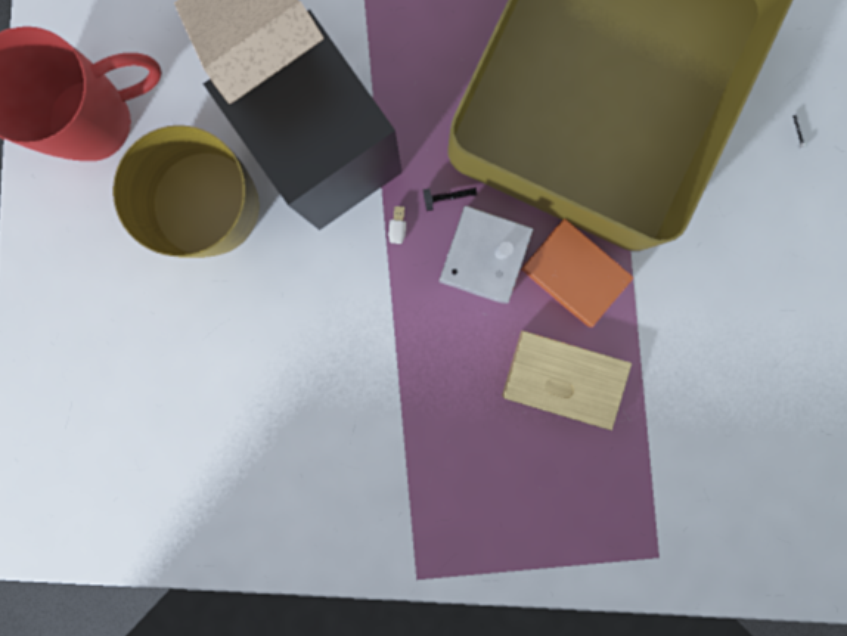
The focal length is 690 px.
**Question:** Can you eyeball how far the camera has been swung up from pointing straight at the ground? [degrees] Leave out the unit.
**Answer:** 0

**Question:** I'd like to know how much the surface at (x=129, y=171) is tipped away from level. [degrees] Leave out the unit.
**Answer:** 87

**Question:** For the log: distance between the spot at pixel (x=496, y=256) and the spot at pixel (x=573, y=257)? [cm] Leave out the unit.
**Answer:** 7

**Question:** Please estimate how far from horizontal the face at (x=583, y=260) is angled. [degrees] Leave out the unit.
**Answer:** 0

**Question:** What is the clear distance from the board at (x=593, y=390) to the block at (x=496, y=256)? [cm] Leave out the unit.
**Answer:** 3

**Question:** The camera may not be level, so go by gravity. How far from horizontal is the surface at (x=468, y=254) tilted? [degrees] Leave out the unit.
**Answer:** 0

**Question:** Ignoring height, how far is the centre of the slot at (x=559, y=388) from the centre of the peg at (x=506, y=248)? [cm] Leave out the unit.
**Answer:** 12

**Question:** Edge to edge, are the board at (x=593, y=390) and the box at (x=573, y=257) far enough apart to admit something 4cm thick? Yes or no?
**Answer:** No.

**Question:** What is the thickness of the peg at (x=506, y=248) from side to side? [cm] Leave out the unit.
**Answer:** 1

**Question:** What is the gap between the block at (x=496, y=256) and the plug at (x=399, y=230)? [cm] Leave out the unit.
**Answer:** 4

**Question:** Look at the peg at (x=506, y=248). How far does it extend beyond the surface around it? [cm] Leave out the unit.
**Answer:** 3

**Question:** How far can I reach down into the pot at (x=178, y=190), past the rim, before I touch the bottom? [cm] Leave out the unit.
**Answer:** 7

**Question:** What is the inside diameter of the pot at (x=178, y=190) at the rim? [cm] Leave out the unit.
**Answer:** 10

